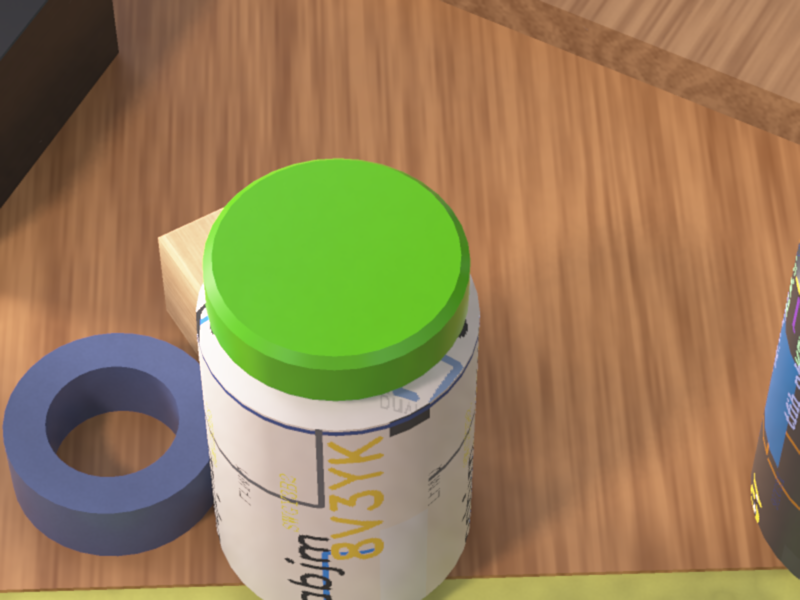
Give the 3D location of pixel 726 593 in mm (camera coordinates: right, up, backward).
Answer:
(77, -70, -602)

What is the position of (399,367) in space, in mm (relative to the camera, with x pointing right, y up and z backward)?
(0, -14, -517)

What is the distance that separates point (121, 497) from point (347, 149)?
0.135 metres

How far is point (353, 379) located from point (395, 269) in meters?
0.026

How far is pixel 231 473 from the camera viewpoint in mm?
559

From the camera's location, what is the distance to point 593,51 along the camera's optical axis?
70.0cm

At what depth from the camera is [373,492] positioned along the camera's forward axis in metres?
0.546

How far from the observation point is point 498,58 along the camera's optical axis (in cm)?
70.4

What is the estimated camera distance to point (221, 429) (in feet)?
1.803

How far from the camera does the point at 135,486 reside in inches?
23.46

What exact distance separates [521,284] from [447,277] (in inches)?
5.26

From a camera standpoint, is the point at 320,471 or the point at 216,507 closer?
the point at 320,471

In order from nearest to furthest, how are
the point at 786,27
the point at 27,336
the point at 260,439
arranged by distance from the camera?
the point at 260,439, the point at 27,336, the point at 786,27

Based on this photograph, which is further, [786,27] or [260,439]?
[786,27]

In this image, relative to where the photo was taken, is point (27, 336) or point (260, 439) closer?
point (260, 439)

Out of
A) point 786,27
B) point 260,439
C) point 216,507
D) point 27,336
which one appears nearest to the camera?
point 260,439

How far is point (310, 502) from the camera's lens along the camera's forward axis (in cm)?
54.9

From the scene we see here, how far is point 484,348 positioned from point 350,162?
0.373 feet

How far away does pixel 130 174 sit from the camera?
0.678 metres

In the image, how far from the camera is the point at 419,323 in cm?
51.7

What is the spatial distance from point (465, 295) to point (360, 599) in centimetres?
9.1

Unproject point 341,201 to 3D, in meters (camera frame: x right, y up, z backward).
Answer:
(-0.012, 0.021, -0.536)

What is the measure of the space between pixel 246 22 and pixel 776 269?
0.165m
